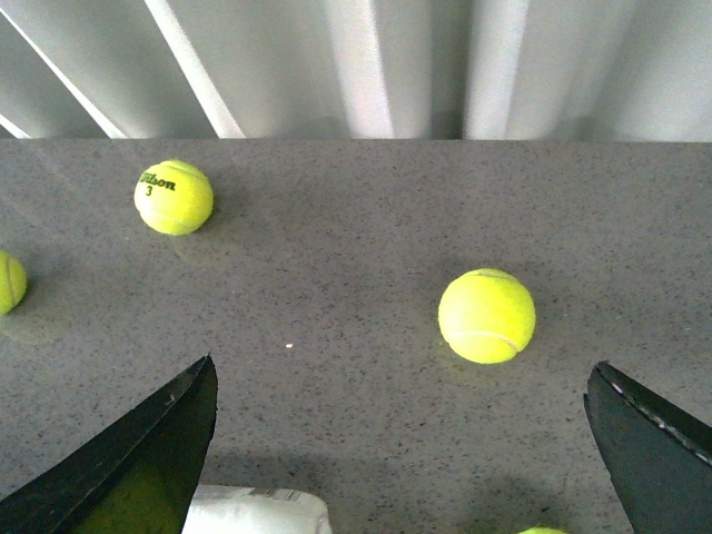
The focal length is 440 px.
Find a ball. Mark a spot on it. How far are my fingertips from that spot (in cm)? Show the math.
Where the fingertips would meet: pixel (391, 372), depth ≈ 10.0 cm
Ball: pixel (485, 312), depth ≈ 29.8 cm
Ahead = object depth − fingertip depth = 29.8 − 10.0 = 19.8 cm
Right of the fingertips ≈ 7.9 cm
Down from the fingertips ≈ 0.4 cm
Straight-line distance = √(ahead² + right² + down²) = √(19.8² + 7.9² + 0.4²) = 21.3 cm
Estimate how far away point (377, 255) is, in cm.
40.7
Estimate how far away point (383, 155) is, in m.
0.471
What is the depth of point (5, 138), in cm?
59.4
